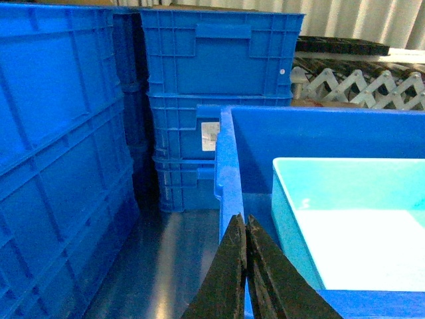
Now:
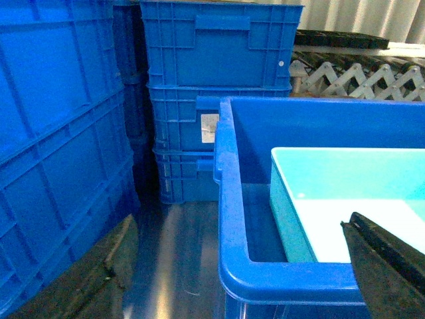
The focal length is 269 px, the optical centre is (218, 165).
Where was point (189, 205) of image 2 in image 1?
[190, 213]
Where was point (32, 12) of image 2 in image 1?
[31, 23]
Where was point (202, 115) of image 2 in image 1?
[202, 124]
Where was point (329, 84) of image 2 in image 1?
[329, 90]
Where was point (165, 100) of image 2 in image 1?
[165, 108]
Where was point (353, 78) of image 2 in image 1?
[354, 84]
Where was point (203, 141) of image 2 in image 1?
[203, 149]
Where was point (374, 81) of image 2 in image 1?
[375, 87]
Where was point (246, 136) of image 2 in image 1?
[246, 146]
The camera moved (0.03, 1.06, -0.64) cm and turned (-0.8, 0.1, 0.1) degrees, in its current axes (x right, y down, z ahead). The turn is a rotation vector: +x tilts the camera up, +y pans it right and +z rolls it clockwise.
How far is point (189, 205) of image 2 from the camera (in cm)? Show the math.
Match in image 1: (190, 213)
Lens distortion: small
Corrected for the turn = (190, 213) rotated by (0.8, -0.1, -0.1) degrees = (190, 209)
Parallax in y = 209 - 205 = 4 px, too small to triangulate
Depth by eye: about 71.3 cm
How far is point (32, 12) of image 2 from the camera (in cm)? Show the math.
Match in image 1: (31, 23)
Lens distortion: small
Corrected for the turn = (31, 23) rotated by (0.8, -0.1, -0.1) degrees = (29, 18)
Parallax in y = 18 - 12 = 6 px, too small to triangulate
Depth by eye: about 32.3 cm
